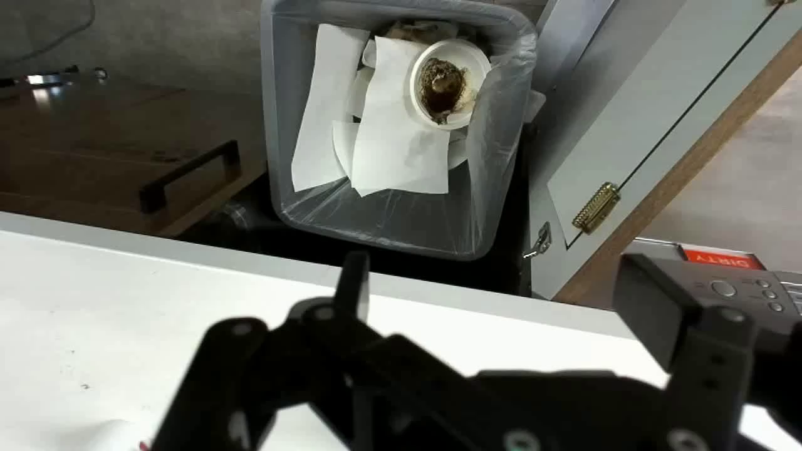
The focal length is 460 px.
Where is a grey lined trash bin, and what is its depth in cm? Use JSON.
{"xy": [441, 226], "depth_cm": 80.9}
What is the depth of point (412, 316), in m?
0.450
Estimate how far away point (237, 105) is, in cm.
108.7
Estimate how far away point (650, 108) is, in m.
0.451
